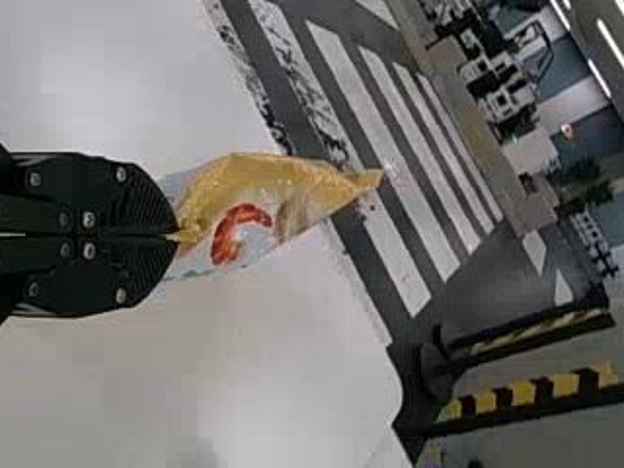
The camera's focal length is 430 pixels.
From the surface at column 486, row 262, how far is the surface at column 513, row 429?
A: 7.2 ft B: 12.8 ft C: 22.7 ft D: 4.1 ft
A: 7.2 ft
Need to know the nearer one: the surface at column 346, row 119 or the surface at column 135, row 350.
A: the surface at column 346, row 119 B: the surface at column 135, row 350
B: the surface at column 135, row 350
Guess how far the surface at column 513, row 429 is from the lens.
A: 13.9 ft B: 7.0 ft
B: 7.0 ft
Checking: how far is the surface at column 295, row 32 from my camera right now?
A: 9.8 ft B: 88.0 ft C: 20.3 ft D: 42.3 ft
A: 9.8 ft
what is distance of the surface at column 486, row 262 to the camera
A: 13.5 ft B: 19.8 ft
A: 13.5 ft
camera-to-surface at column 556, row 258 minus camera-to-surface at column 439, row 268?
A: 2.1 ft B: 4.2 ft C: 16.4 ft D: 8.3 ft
C: 16.4 ft
